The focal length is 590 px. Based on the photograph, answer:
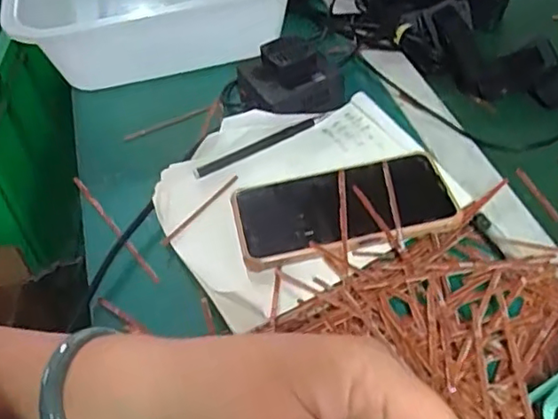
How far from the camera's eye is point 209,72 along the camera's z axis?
2.051 ft

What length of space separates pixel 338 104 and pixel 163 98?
0.207 meters

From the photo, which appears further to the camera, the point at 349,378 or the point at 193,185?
the point at 193,185

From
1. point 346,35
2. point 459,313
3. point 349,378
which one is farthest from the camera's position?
point 346,35

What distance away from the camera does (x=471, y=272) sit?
0.414 meters

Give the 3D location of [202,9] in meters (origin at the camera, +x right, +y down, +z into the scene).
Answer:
(-0.069, -0.182, 0.535)

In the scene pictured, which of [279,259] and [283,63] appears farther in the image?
[283,63]

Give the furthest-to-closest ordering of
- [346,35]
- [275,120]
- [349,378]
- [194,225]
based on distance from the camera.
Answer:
[346,35] > [275,120] > [194,225] > [349,378]

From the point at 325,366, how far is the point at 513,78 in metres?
0.426

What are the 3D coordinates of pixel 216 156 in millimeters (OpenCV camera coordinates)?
(-53, -45, 502)

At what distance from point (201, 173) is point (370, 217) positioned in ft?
0.479

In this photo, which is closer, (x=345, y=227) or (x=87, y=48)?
(x=345, y=227)

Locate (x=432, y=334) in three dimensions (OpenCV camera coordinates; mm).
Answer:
(96, 78, 373)

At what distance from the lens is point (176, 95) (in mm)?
638

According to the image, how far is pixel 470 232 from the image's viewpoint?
443 millimetres

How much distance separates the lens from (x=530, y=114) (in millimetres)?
555

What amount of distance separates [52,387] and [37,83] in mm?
732

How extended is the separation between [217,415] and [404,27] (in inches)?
19.61

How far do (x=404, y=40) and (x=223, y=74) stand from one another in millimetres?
189

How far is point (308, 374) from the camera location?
0.201 m

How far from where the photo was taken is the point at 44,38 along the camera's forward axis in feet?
1.720

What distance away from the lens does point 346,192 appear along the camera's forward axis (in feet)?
1.504

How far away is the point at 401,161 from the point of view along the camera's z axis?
485mm
